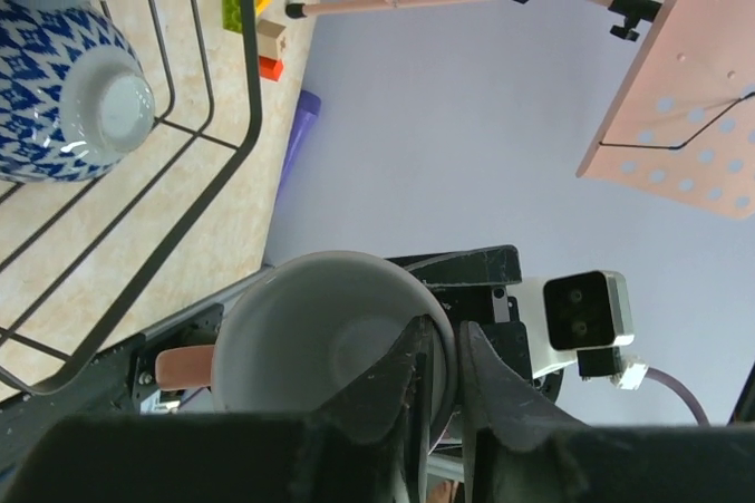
To set a sponge in the same half of the image as the part of the dish rack at (x=65, y=374), should the robot put it in the right or left half? Left.
If a pan meant to centre the dish rack at (x=65, y=374) went the right way but far too far, which edge of the view would the dish rack at (x=65, y=374) drift toward, right or left? Right.
If you ran np.fliplr on the photo, which side would the blue-white patterned bowl at (x=58, y=106) appear on, right or left? Right.
